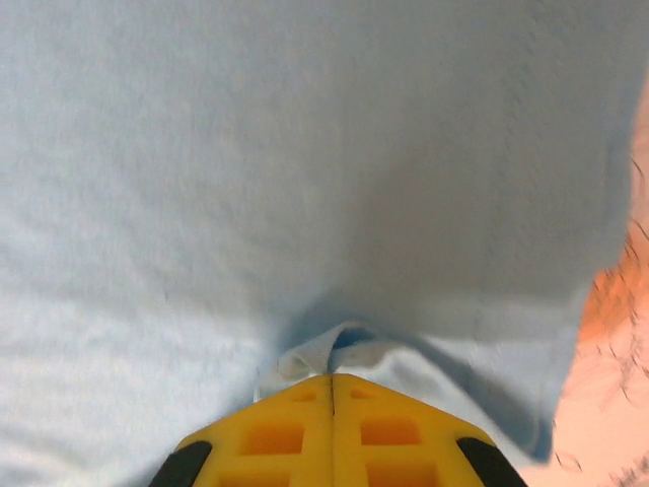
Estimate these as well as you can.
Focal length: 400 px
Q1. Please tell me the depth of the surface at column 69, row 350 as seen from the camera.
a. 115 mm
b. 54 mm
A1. a

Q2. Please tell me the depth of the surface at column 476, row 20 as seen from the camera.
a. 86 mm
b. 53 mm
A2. a

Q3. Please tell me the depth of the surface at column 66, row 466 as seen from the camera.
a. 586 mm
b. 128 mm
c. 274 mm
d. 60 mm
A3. b

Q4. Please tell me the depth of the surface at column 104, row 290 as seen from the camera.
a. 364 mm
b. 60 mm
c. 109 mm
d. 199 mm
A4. c

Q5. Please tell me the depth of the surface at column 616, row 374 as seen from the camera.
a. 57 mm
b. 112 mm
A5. b

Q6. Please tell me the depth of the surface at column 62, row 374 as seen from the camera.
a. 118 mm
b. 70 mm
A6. a

